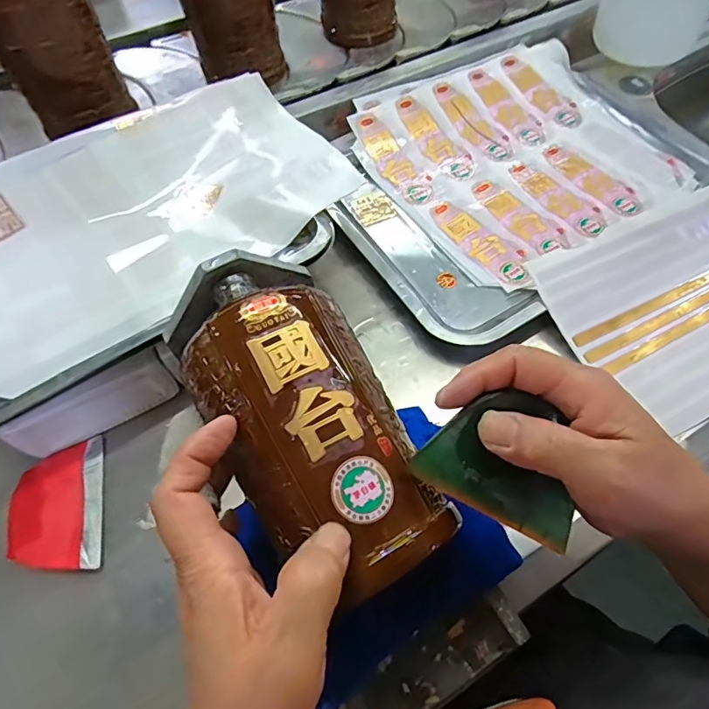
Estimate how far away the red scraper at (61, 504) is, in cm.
33.3
